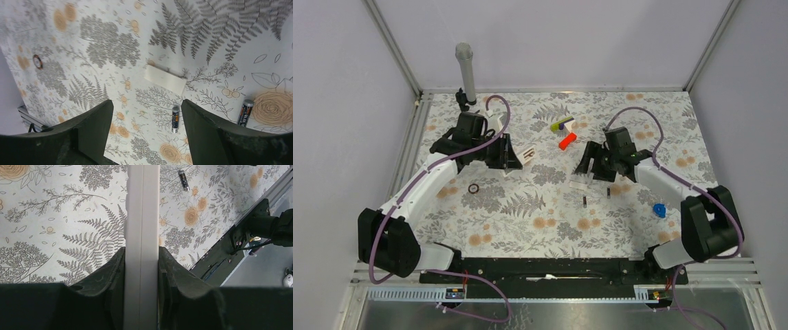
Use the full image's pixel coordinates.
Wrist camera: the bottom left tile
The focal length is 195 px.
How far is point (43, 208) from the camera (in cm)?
25.5
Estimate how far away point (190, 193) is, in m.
0.408
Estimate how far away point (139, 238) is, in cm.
11.2
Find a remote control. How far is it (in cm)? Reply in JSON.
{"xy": [142, 183], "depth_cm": 11.9}
